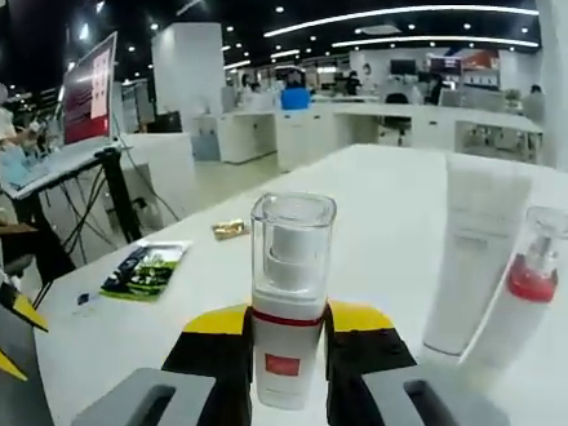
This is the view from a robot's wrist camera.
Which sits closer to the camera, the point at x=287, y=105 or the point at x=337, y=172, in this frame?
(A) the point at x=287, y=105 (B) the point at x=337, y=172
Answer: B
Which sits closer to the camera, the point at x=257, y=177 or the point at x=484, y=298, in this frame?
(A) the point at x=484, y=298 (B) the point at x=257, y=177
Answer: A
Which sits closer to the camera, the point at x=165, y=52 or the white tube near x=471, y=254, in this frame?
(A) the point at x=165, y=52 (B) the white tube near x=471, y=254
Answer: B
